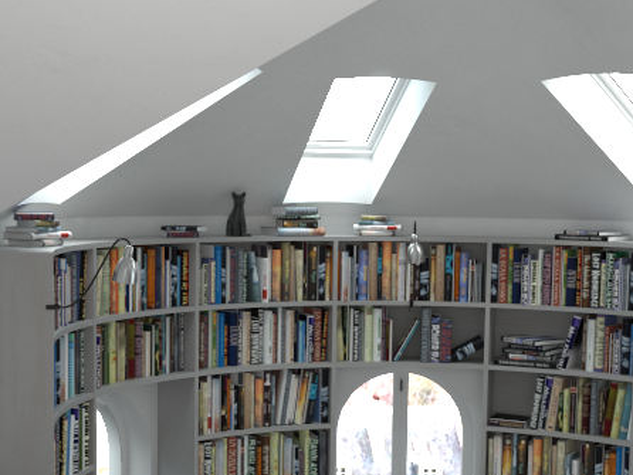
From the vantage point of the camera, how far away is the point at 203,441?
7307 mm

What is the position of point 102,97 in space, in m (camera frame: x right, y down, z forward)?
(-0.70, -0.46, 4.14)

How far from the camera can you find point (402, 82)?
7.31 meters

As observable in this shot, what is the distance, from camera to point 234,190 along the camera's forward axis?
7448 mm

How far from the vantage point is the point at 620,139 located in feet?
23.5

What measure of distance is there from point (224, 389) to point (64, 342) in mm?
1465

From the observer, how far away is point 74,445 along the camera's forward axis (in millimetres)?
6223

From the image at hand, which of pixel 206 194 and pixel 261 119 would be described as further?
pixel 206 194

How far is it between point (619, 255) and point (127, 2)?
14.9 ft

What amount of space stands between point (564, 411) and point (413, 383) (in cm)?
2652

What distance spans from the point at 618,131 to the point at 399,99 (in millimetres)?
1243

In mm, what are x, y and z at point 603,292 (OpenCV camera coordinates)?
(1677, 327, 7431)

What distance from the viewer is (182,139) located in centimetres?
658

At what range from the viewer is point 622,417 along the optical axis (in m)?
7.39

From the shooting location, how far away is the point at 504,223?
26.2 feet

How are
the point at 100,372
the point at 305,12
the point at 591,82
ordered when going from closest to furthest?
the point at 305,12
the point at 100,372
the point at 591,82

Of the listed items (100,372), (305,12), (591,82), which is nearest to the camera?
(305,12)

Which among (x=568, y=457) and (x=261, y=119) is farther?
(x=568, y=457)

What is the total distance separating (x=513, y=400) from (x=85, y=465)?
9.56ft

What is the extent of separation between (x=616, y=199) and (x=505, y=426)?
151 cm

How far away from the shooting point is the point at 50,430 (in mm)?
5467

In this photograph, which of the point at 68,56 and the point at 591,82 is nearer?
the point at 68,56

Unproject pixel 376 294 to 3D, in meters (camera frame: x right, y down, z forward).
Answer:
(0.37, 0.35, 7.75)
